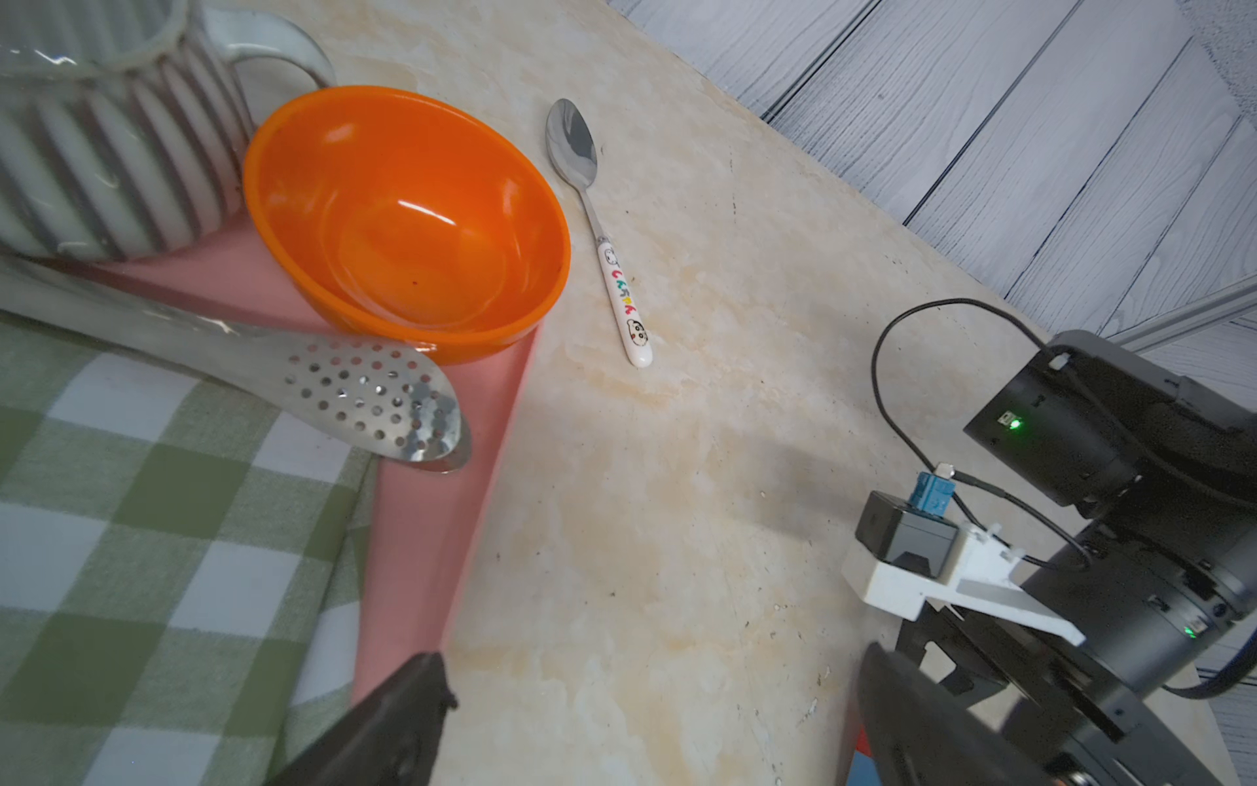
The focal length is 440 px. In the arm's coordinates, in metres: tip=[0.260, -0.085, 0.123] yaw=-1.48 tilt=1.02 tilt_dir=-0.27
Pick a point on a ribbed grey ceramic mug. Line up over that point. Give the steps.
Ribbed grey ceramic mug: pixel (124, 112)
Where the gripper would land: (509, 657)
Offset right in the picture: about -0.140 m
Offset up in the picture: about 0.129 m
Picture right, in the arm's axes = (cos(yaw), sin(yaw)) = (cos(-1.48), sin(-1.48)) = (0.091, -0.996)
Picture up, in the arm's axes = (-sin(yaw), cos(yaw)) = (0.996, 0.091)
Move = offset right * picture right + offset up * picture up = -0.140 * (0.091, -0.996) + 0.129 * (0.996, 0.091) = (0.116, 0.151) m
Target = tip + move = (0.260, -0.085) + (0.116, 0.151) = (0.376, 0.066) m
Distance to move = sqrt(0.116^2 + 0.151^2) = 0.190 m
Lined up before the move (within 0.02 m)? 0.190 >= 0.02, so no
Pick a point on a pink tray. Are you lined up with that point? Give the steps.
Pink tray: pixel (224, 280)
Where the gripper would land: (509, 657)
Offset right in the picture: about -0.130 m
Offset up in the picture: about 0.127 m
Picture right, in the arm's axes = (cos(yaw), sin(yaw)) = (cos(-1.48), sin(-1.48)) = (0.091, -0.996)
Picture up, in the arm's axes = (-sin(yaw), cos(yaw)) = (0.996, 0.091)
Move = offset right * picture right + offset up * picture up = -0.130 * (0.091, -0.996) + 0.127 * (0.996, 0.091) = (0.115, 0.141) m
Target = tip + move = (0.260, -0.085) + (0.115, 0.141) = (0.375, 0.056) m
Distance to move = sqrt(0.115^2 + 0.141^2) = 0.182 m
Lined up (within 0.02 m)? 0.182 >= 0.02, so no
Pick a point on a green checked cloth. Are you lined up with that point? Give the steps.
Green checked cloth: pixel (181, 544)
Where the gripper would land: (509, 657)
Offset right in the picture: about -0.108 m
Offset up in the picture: about 0.031 m
Picture right, in the arm's axes = (cos(yaw), sin(yaw)) = (cos(-1.48), sin(-1.48)) = (0.091, -0.996)
Picture up, in the arm's axes = (-sin(yaw), cos(yaw)) = (0.996, 0.091)
Move = offset right * picture right + offset up * picture up = -0.108 * (0.091, -0.996) + 0.031 * (0.996, 0.091) = (0.021, 0.110) m
Target = tip + move = (0.260, -0.085) + (0.021, 0.110) = (0.281, 0.025) m
Distance to move = sqrt(0.021^2 + 0.110^2) = 0.112 m
Lined up (within 0.02 m)? 0.112 >= 0.02, so no
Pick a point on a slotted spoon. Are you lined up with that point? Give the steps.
Slotted spoon: pixel (360, 386)
Where the gripper would land: (509, 657)
Offset right in the picture: about -0.071 m
Offset up in the picture: about 0.075 m
Picture right, in the arm's axes = (cos(yaw), sin(yaw)) = (cos(-1.48), sin(-1.48)) = (0.091, -0.996)
Picture up, in the arm's axes = (-sin(yaw), cos(yaw)) = (0.996, 0.091)
Move = offset right * picture right + offset up * picture up = -0.071 * (0.091, -0.996) + 0.075 * (0.996, 0.091) = (0.068, 0.078) m
Target = tip + move = (0.260, -0.085) + (0.068, 0.078) = (0.328, -0.007) m
Distance to move = sqrt(0.068^2 + 0.078^2) = 0.103 m
Lined up (within 0.02 m)? 0.103 >= 0.02, so no
